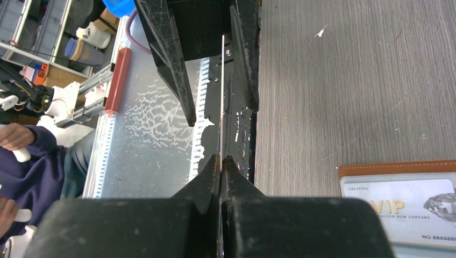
(1) I'm trying to figure out where the white VIP credit card is compared to the tips of the gripper fingers. Can you give me x, y, z in mm? The axes follow the camera: x right, y down, z forward.
Solution: 174, 48, 59
